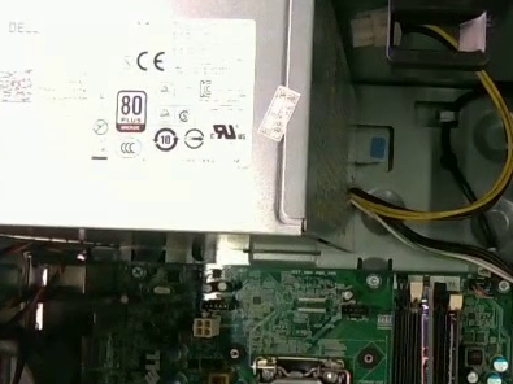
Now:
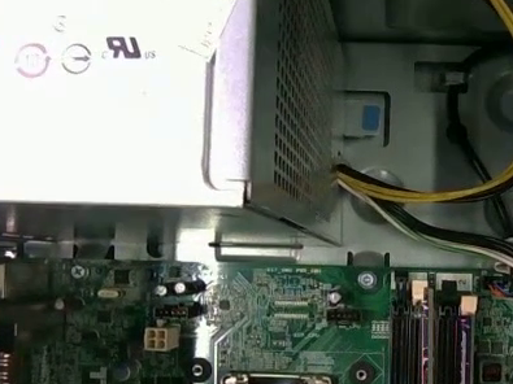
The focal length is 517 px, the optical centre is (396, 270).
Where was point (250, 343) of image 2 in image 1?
[277, 331]
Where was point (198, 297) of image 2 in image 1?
[235, 294]
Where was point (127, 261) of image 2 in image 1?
[177, 263]
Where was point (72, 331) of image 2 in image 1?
[132, 321]
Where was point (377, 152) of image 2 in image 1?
[382, 176]
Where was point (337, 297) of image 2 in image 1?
[349, 295]
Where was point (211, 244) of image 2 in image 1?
[245, 250]
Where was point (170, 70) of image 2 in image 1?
[254, 147]
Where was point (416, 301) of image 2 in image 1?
[413, 299]
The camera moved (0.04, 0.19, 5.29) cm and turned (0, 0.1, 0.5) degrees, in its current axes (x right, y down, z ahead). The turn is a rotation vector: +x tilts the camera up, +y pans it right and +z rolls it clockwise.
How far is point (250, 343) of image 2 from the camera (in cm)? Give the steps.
Same point in image 1: (277, 331)
Lens distortion: small
Corrected for the turn = (277, 331) rotated by (0, -0.1, -0.5) degrees = (277, 332)
Parallax in x = 277 − 250 = 27 px
Pixels from centre = 277 − 396 = -119 px
Depth = (focal length × move right − pixels from centre × move ahead) ÷ parallax = (517 × 0.04 − (-119) × 5.29) ÷ 27 = (20.68 − (-629.51)) ÷ 27 = 650.19 ÷ 27 = 24.1 cm
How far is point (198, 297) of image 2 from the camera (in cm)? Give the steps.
Same point in image 1: (235, 294)
Lens distortion: small
Corrected for the turn = (235, 294) rotated by (0, -0.1, -0.5) degrees = (234, 295)
Parallax in x = 234 − 198 = 36 px
Pixels from centre = 234 − 396 = -162 px
Depth = (focal length × move right − pixels from centre × move ahead) ÷ parallax = (517 × 0.04 − (-162) × 5.29) ÷ 36 = (20.68 − (-856.98)) ÷ 36 = 877.66 ÷ 36 = 24.4 cm
